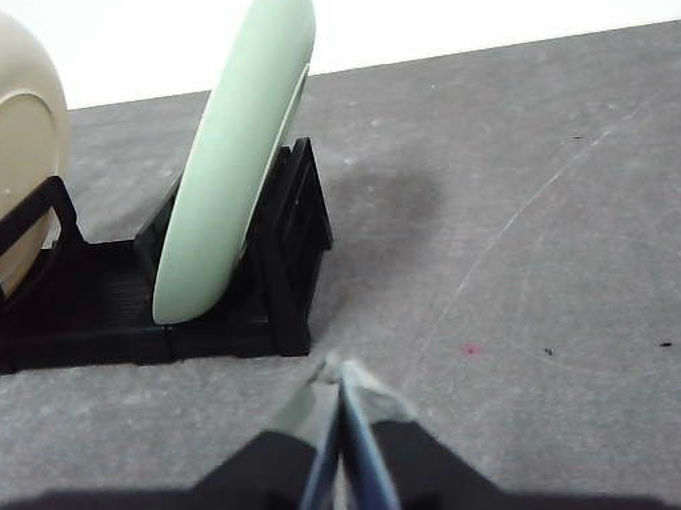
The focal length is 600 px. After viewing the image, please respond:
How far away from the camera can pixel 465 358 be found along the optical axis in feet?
0.981

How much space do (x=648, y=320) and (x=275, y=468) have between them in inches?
10.54

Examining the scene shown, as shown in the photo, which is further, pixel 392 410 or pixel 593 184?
pixel 593 184

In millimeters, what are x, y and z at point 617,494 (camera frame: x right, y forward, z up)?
(104, 225, -90)

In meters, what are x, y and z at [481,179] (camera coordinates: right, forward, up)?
(0.107, 0.453, 0.057)

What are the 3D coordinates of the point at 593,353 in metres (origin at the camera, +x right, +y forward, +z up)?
(0.121, 0.286, -0.047)

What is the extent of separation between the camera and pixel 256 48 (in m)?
0.241

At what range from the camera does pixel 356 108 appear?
2.080 ft

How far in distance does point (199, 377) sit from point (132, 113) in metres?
0.539

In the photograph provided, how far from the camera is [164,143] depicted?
0.652 metres

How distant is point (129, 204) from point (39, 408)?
0.812 ft

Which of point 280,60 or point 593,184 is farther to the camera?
point 593,184

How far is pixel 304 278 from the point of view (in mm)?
347

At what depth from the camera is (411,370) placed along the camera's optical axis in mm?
299

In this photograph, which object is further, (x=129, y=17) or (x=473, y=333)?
(x=129, y=17)

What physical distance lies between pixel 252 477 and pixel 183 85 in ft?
2.598

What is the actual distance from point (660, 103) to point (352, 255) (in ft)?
1.002

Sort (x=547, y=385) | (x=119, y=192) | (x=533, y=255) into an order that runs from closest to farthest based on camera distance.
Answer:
(x=547, y=385) < (x=533, y=255) < (x=119, y=192)

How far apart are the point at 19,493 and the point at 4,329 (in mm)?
109

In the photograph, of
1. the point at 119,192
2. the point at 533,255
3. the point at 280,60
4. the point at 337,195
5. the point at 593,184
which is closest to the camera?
the point at 280,60

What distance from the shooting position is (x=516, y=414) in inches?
10.42

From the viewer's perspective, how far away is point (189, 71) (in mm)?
795

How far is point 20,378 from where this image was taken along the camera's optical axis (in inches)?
13.88
